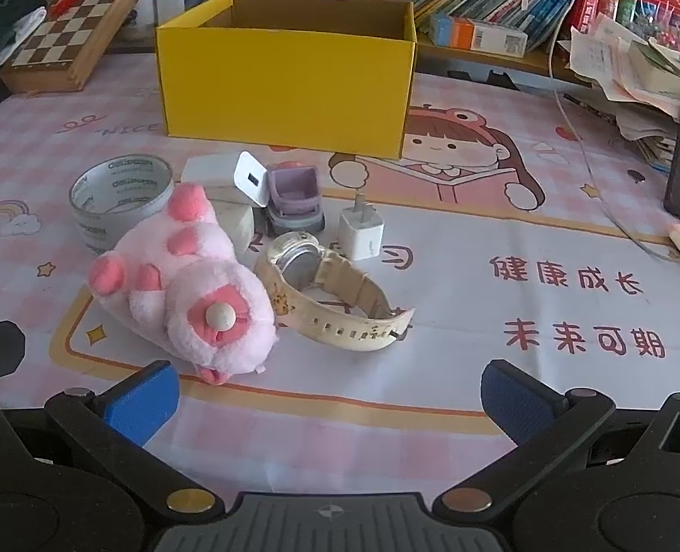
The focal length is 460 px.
Could you check if the surface at x=394, y=391 is closer to the camera than 50cm?
=> yes
Where in the image do you see a pink plush paw, and how far from the camera (in cm)?
=> x=187, y=290, 22.0cm
Where in the image do you see a white charger plug, and how far from the camera (in cm)?
=> x=361, y=232, 31.6cm
Say how far the surface at x=180, y=4 is from the surface at x=604, y=38.
=> 66.0cm
Give the pixel coordinates of a white adapter.
=> x=224, y=174
